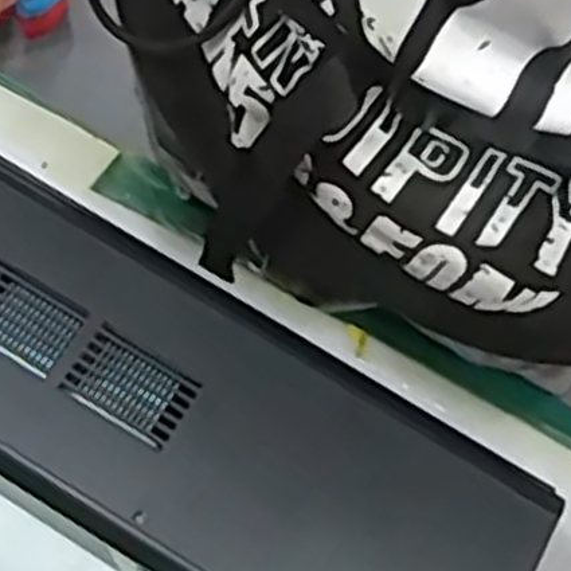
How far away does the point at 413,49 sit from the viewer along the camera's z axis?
1.073ft

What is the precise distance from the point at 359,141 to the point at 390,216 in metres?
0.033

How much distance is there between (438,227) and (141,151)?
0.399 meters

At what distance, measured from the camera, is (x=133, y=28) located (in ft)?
1.624

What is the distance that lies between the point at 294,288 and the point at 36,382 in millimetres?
161

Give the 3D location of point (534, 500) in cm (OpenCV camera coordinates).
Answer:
(12.1, 10.4, 48.8)

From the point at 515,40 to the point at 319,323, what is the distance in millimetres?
387

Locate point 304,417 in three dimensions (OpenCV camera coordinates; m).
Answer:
(0.009, 0.065, 0.496)

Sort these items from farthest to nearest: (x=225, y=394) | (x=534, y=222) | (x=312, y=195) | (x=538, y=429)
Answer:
1. (x=538, y=429)
2. (x=225, y=394)
3. (x=312, y=195)
4. (x=534, y=222)

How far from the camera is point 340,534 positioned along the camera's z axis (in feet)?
1.567

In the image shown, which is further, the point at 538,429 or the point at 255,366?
the point at 538,429

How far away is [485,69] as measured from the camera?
33.2cm

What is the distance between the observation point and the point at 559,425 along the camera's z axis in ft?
2.357

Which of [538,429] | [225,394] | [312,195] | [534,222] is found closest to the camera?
[534,222]

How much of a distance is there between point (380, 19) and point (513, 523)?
0.267 meters

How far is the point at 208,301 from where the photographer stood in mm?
510

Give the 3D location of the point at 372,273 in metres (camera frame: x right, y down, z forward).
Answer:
(0.041, -0.006, 0.463)

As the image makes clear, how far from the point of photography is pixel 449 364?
734 mm

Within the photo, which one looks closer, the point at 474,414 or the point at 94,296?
the point at 94,296

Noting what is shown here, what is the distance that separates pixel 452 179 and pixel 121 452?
0.204 metres

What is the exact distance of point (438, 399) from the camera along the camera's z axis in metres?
0.706

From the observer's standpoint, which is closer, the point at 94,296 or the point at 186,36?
the point at 186,36

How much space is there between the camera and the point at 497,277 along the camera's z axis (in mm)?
409
